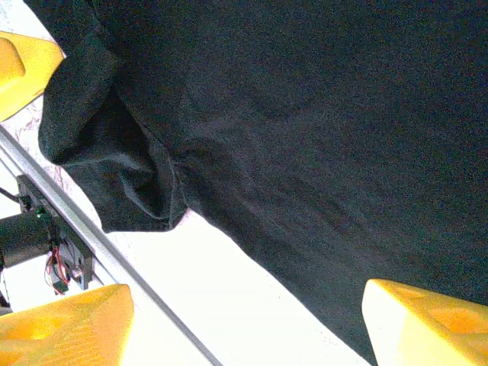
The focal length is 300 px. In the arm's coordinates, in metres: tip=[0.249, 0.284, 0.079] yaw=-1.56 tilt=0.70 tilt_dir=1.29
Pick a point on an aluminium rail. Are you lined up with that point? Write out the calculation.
Aluminium rail: at (92, 236)
Where the gripper would land, going straight down: (331, 230)
Gap right in the image ≈ -0.278 m
Gap up in the image ≈ -0.081 m
Image right, in the arm's axes = (cos(yaw), sin(yaw)) = (cos(-1.56), sin(-1.56)) = (0.011, -1.000)
Image up, in the arm's axes = (-sin(yaw), cos(yaw)) = (1.000, 0.011)
Move = gap right · image right + gap up · image up = -0.278 · (0.011, -1.000) + (-0.081) · (1.000, 0.011) = (-0.084, 0.277) m
Target = tip + move = (0.249, 0.284) + (-0.084, 0.277) = (0.165, 0.561) m
Distance to move = √((-0.084)² + 0.277²) = 0.289 m
Lined up (within 0.02 m)? 0.289 ≥ 0.02, so no
